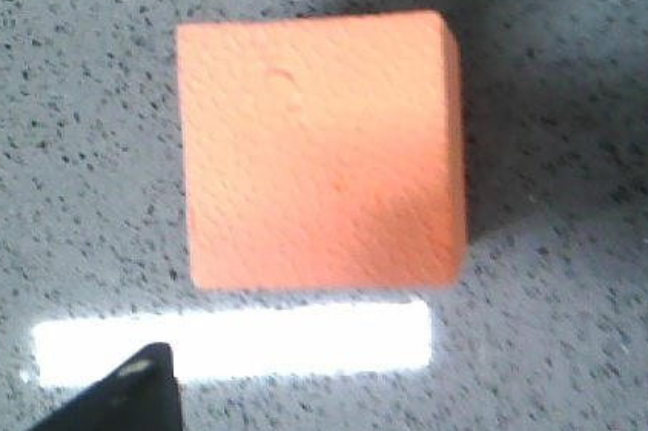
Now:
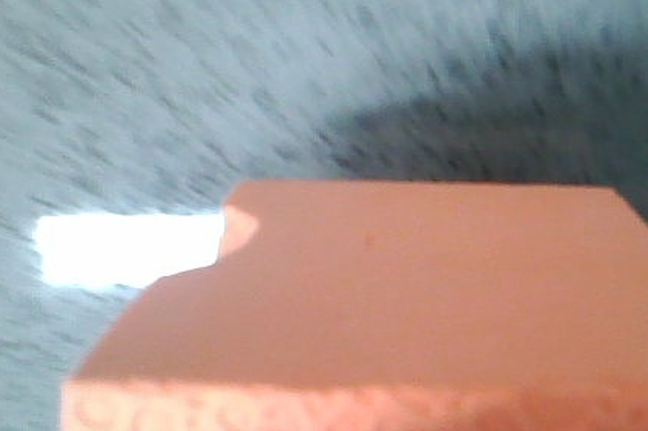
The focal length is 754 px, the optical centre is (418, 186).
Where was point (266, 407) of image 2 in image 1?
moved
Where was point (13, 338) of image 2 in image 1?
[82, 150]
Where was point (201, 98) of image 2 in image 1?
out of view
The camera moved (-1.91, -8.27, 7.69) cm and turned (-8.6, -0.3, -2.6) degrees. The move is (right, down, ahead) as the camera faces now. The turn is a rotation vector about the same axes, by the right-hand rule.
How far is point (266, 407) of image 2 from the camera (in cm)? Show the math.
Match in image 1: it moved, so can't triangulate
Depth ≈ 6.4 cm
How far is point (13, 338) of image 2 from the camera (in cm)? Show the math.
Match in image 1: (82, 150)
Lens distortion: small
With the camera's turn undone = (82, 150) rotated by (8.6, 0.3, 2.6) degrees = (85, 20)
Parallax in y = 20 - 338 = -318 px
Pixels from centre = 20 - 186 = -166 px
Depth = (focal length · move down - pixels from centre · move ahead) / parallax = (754 · (-8.27) - (-166) · 7.69) / (-318) = (-6235.58 - (-1276.54)) / (-318) = -4959.04 / (-318) = 15.6 cm
